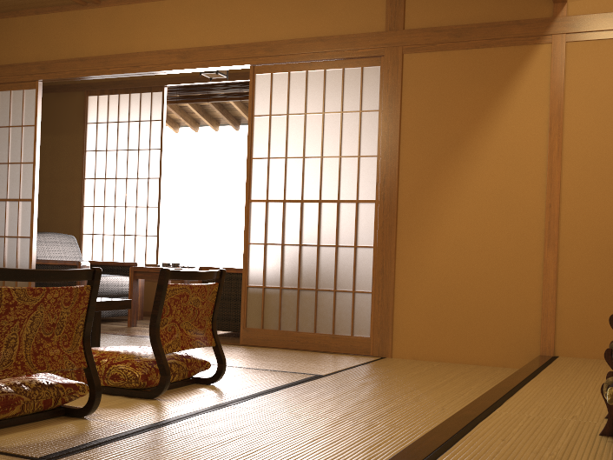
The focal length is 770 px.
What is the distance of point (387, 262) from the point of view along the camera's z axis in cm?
490

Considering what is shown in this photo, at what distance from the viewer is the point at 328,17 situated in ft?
17.0

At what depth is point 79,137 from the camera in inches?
322

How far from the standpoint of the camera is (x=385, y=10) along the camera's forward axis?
16.4ft

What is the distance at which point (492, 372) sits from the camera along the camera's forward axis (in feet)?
14.2

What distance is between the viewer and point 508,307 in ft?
15.0

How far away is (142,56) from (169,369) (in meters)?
3.23

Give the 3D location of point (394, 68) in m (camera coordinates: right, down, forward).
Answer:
(0.56, -1.03, 4.95)

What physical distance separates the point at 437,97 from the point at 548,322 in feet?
5.05

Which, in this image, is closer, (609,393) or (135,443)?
(609,393)

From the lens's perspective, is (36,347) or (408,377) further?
(408,377)

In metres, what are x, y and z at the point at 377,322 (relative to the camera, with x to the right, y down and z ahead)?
(0.45, 0.59, 4.90)

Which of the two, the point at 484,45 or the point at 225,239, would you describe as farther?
the point at 225,239

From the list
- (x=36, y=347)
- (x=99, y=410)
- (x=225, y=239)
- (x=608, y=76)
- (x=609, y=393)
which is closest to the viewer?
(x=609, y=393)

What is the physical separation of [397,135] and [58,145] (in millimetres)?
4648

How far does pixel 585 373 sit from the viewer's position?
12.2 feet

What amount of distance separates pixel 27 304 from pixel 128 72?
3.62m

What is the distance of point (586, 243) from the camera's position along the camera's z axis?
14.4ft

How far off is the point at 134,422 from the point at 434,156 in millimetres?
2756

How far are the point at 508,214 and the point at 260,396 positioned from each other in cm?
208

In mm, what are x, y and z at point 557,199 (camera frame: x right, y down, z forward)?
(1477, -179, 4474)

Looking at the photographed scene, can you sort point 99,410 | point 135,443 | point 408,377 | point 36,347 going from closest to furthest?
point 135,443, point 36,347, point 99,410, point 408,377

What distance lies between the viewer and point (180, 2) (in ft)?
18.6
